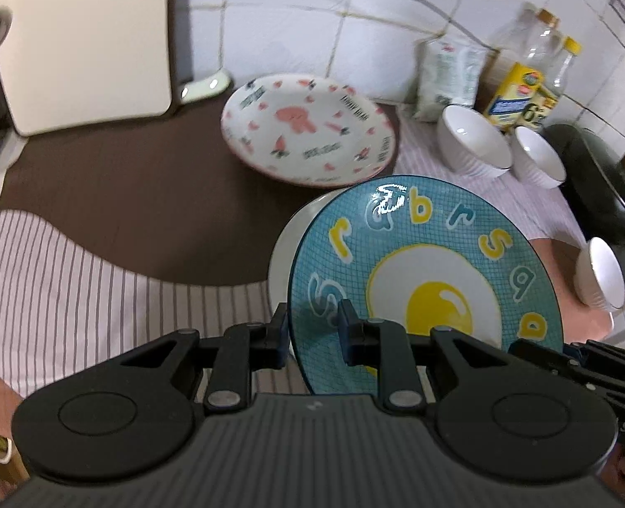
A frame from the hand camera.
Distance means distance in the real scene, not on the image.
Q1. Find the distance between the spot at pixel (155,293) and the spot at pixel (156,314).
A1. Looks like 2 cm.

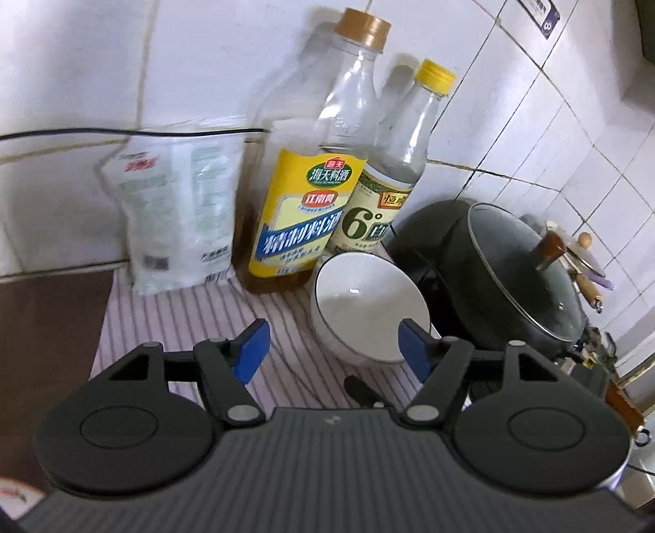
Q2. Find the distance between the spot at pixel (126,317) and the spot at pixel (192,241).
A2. Looks like 10 cm.

